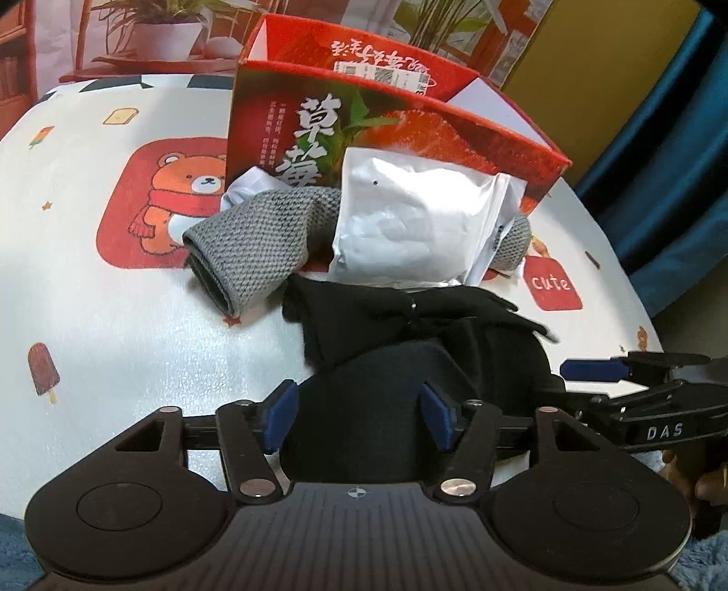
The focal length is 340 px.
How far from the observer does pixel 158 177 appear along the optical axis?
24.3 centimetres

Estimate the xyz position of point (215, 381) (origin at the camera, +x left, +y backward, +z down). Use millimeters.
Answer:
(81, -176, 43)

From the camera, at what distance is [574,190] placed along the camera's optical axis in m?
0.645

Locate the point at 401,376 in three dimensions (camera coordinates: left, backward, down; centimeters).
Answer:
(-1.9, -15.0, 3.3)

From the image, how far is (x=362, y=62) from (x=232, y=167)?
244 millimetres

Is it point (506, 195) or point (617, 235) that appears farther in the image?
point (617, 235)

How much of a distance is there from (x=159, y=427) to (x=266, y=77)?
0.191 meters

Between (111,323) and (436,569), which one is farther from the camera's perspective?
(111,323)

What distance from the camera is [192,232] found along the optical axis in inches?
6.61

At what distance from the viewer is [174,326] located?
184mm

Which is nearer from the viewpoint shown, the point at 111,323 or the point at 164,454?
the point at 164,454

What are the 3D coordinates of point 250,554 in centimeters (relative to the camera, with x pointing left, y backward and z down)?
(1.7, -4.0, 3.9)

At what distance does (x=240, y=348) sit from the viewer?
0.191 m

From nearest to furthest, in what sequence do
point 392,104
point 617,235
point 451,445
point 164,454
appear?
point 164,454 → point 451,445 → point 392,104 → point 617,235

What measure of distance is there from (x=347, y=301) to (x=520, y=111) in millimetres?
303

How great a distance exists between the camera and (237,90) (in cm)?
16.7

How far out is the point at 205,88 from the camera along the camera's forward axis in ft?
1.163

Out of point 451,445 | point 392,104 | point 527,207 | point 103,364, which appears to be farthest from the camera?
point 527,207

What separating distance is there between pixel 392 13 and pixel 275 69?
487 mm

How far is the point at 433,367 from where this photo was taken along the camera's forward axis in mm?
154

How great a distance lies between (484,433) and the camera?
0.080 meters

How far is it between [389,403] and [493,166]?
0.213 m

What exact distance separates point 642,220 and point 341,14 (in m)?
0.639
